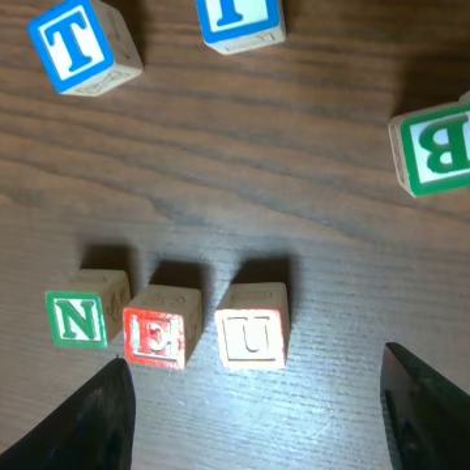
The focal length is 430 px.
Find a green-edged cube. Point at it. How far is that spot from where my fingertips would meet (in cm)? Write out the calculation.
Where the fingertips would meet: at (244, 388), depth ~ 9.5 cm
Green-edged cube: at (441, 150), depth ~ 15.5 cm
Ahead = object depth - fingertip depth = 15.5 - 9.5 = 6.0 cm
Right of the fingertips ~ 7.3 cm
Down from the fingertips ~ -6.5 cm
Distance = sqrt(ahead**2 + right**2 + down**2) = sqrt(6.0**2 + 7.3**2 + (-6.5)**2) = 11.5 cm
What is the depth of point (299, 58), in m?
0.184
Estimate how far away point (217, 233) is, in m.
0.212
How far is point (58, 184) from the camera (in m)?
0.220
